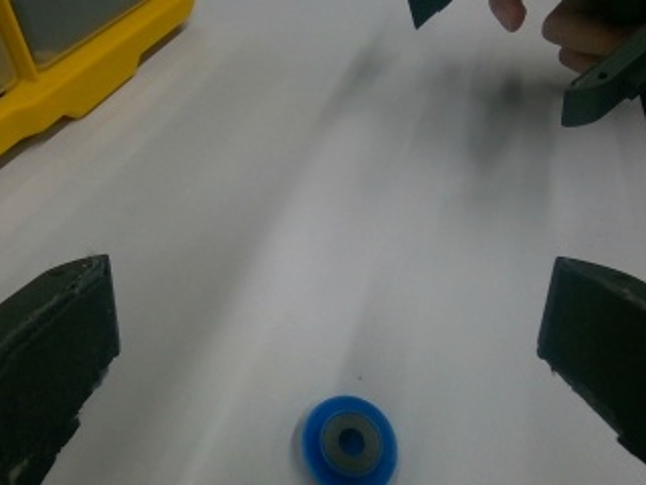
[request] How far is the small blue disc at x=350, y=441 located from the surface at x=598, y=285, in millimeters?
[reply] ~91 millimeters
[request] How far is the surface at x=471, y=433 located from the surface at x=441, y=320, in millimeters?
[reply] ~43 millimeters
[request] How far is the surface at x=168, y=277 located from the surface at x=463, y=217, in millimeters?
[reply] ~138 millimeters
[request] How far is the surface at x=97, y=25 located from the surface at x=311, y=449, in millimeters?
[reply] ~240 millimeters
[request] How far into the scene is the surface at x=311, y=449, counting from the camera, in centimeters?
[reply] ~13.2 centimeters
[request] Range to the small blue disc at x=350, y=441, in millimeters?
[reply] ~136 millimeters
